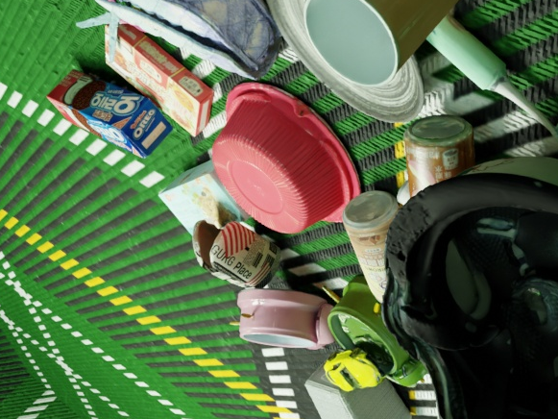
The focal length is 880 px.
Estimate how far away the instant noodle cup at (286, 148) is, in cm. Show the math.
Endpoints: (225, 108), (342, 216)
Real size ≈ 17.2 cm
Size in the image = √((342 − 225)² + (216 − 108)²) = 159 px
Distance = focal length × real size ÷ size in the image = 880 × 17.2 ÷ 159 = 95.2 cm
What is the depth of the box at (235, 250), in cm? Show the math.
Endpoints: (193, 232), (276, 274)
Real size ≈ 11.6 cm
Size in the image = √((276 − 193)² + (274 − 232)²) = 93 px
Distance = focal length × real size ÷ size in the image = 880 × 11.6 ÷ 93 = 109.8 cm
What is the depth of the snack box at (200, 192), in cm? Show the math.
Endpoints: (206, 161), (252, 228)
Real size ≈ 10.4 cm
Size in the image = √((252 − 206)² + (228 − 161)²) = 81 px
Distance = focal length × real size ÷ size in the image = 880 × 10.4 ÷ 81 = 113.0 cm
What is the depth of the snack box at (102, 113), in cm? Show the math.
Endpoints: (56, 85), (163, 139)
Real size ≈ 15.4 cm
Size in the image = √((163 − 56)² + (139 − 85)²) = 120 px
Distance = focal length × real size ÷ size in the image = 880 × 15.4 ÷ 120 = 112.9 cm
